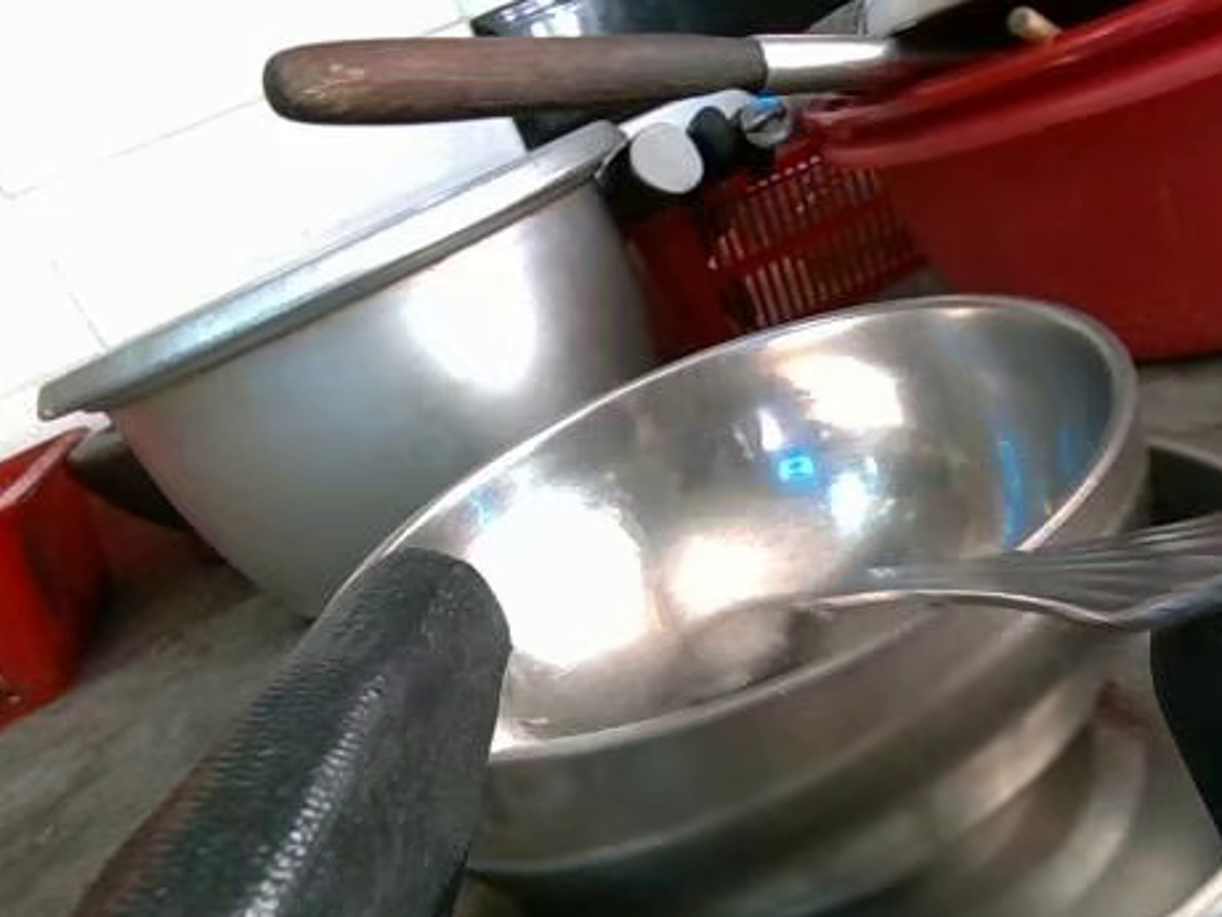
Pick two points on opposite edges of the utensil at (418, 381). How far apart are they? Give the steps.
Physical span ~ 18.6 cm
Edges: (173, 501), (637, 275)
Span in pixels = sqrt((637 - 173)**2 + (501 - 275)**2) = 516 px
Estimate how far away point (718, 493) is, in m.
0.231
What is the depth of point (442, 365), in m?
0.349
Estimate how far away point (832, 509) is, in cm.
22.0
